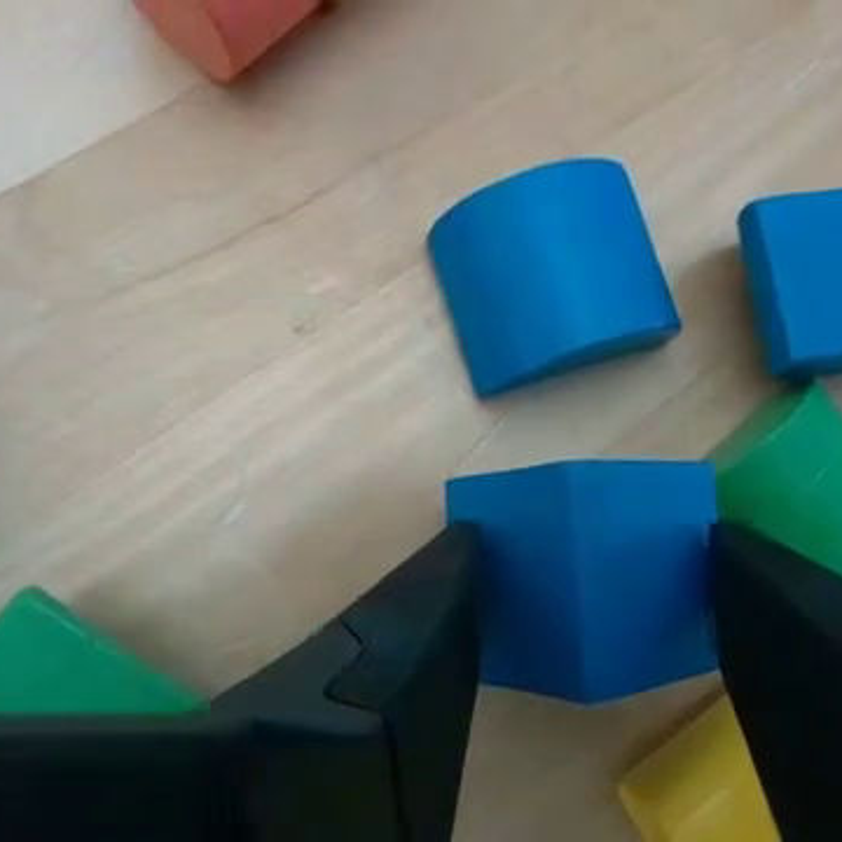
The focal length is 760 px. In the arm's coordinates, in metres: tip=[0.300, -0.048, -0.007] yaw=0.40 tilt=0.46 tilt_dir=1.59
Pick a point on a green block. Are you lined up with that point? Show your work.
Green block: pixel (819, 487)
Going straight down, the gripper lands at: (586, 560)
Gap right in the picture ≈ 0.037 m
Gap up in the picture ≈ 0.010 m
Picture right, in the arm's axes = (cos(yaw), sin(yaw)) = (cos(0.40), sin(0.40)) = (0.921, 0.389)
Picture up, in the arm's axes = (-sin(yaw), cos(yaw)) = (-0.389, 0.921)
Move = gap right * picture right + gap up * picture up = 0.037 * (0.921, 0.389) + 0.010 * (-0.389, 0.921) = (0.030, 0.024) m
Goal = tip + move = (0.300, -0.048) + (0.030, 0.024) = (0.330, -0.024) m
Distance to move = sqrt(0.030^2 + 0.024^2) = 0.038 m
Lined up (within 0.02 m)? 0.038 >= 0.02, so no
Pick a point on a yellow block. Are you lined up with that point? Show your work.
Yellow block: pixel (700, 784)
Going straight down, the gripper lands at: (586, 560)
Gap right in the picture ≈ 0.017 m
Gap up in the picture ≈ -0.033 m
Picture right, in the arm's axes = (cos(yaw), sin(yaw)) = (cos(0.40), sin(0.40)) = (0.921, 0.389)
Picture up, in the arm's axes = (-sin(yaw), cos(yaw)) = (-0.389, 0.921)
Move = gap right * picture right + gap up * picture up = 0.017 * (0.921, 0.389) + (-0.033) * (-0.389, 0.921) = (0.028, -0.024) m
Goal = tip + move = (0.300, -0.048) + (0.028, -0.024) = (0.328, -0.072) m
Distance to move = sqrt(0.028^2 + (-0.024)^2) = 0.037 m
Lined up (within 0.02 m)? 0.037 >= 0.02, so no
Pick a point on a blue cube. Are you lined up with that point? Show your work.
Blue cube: pixel (578, 574)
Going straight down, the gripper lands at: (586, 560)
Gap right in the picture ≈ -0.005 m
Gap up in the picture ≈ 0.000 m
Picture right, in the arm's axes = (cos(yaw), sin(yaw)) = (cos(0.40), sin(0.40)) = (0.921, 0.389)
Picture up, in the arm's axes = (-sin(yaw), cos(yaw)) = (-0.389, 0.921)
Move = gap right * picture right + gap up * picture up = -0.005 * (0.921, 0.389) + 0.000 * (-0.389, 0.921) = (-0.005, -0.002) m
Goal = tip + move = (0.300, -0.048) + (-0.005, -0.002) = (0.295, -0.050) m
Distance to move = sqrt((-0.005)^2 + (-0.002)^2) = 0.005 m
Lined up (within 0.02 m)? 0.005 < 0.02, so yes
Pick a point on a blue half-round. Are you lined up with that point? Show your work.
Blue half-round: pixel (553, 267)
Going straight down, the gripper lands at: (586, 560)
Gap right in the picture ≈ -0.005 m
Gap up in the picture ≈ 0.042 m
Picture right, in the arm's axes = (cos(yaw), sin(yaw)) = (cos(0.40), sin(0.40)) = (0.921, 0.389)
Picture up, in the arm's axes = (-sin(yaw), cos(yaw)) = (-0.389, 0.921)
Move = gap right * picture right + gap up * picture up = -0.005 * (0.921, 0.389) + 0.042 * (-0.389, 0.921) = (-0.021, 0.037) m
Goal = tip + move = (0.300, -0.048) + (-0.021, 0.037) = (0.279, -0.011) m
Distance to move = sqrt((-0.021)^2 + 0.037^2) = 0.043 m
Lined up (within 0.02 m)? 0.043 >= 0.02, so no
